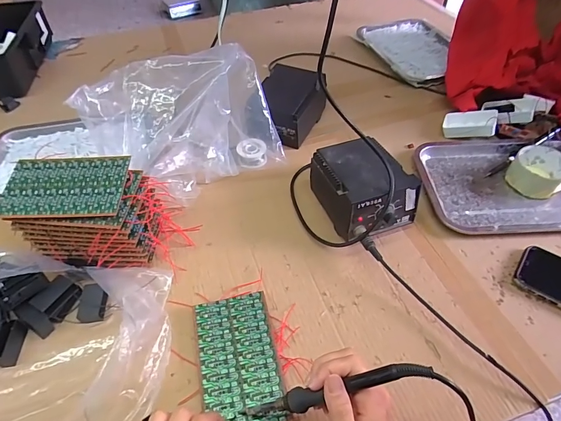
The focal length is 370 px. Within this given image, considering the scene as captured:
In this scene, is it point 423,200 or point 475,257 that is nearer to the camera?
point 475,257

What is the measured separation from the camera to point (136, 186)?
0.50m

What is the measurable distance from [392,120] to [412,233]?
1.022 feet

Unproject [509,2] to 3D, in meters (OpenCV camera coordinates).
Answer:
(0.438, -0.398, 0.704)

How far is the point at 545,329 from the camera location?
1.521ft

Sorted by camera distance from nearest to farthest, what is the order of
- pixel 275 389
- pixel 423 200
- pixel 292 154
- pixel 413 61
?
pixel 275 389 → pixel 423 200 → pixel 292 154 → pixel 413 61

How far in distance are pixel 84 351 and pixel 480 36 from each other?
2.831 ft

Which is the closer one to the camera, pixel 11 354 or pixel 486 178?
pixel 11 354

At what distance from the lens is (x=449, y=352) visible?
0.44m

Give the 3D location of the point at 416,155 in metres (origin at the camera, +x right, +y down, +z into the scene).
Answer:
(0.245, -0.099, 0.663)

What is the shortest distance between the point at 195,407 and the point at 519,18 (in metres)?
0.86

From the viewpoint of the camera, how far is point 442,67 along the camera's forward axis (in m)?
0.88

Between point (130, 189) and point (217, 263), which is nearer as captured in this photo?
point (130, 189)

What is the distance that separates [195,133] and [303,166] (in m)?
0.20

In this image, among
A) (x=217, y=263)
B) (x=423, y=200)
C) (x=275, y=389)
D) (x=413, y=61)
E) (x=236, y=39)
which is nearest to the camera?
(x=275, y=389)

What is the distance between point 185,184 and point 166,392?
12.55 inches

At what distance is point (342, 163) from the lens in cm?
55.7

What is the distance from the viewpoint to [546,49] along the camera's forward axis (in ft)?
2.40

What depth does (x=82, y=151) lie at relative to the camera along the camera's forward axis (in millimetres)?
715

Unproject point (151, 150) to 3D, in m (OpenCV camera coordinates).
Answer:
(-0.208, -0.097, 0.593)

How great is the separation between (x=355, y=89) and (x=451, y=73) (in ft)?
0.66

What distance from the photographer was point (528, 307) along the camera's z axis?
478mm

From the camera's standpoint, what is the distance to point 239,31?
1.19 m
